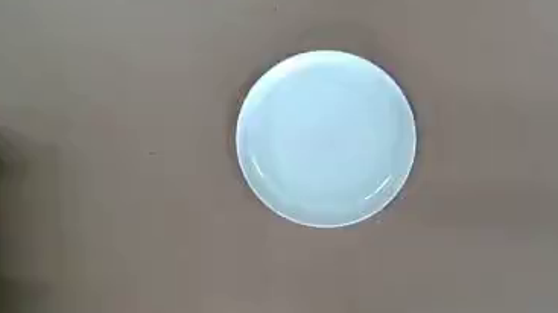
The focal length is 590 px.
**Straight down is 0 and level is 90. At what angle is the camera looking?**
Roughly 13 deg.

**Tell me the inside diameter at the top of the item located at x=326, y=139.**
Roughly 16.6 centimeters.

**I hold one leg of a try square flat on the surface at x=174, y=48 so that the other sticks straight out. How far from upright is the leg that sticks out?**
Roughly 0 deg.

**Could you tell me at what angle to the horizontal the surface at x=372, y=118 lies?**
Roughly 2 deg.

